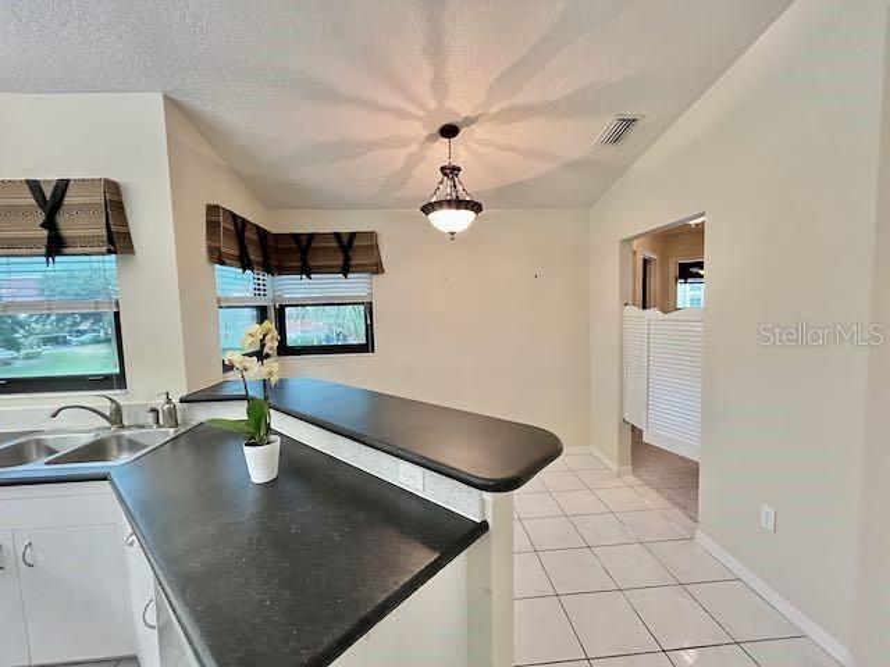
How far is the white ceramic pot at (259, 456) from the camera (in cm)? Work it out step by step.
Edge pixels: (272, 435), (272, 481)
True span ≈ 16.3 cm
Span in the image = 481 - 435 = 46 px
Focal length ≈ 390 px
Distance from the camera = focal length · true span / span in the image = 390 · 16.3 / 46 = 138.2 cm
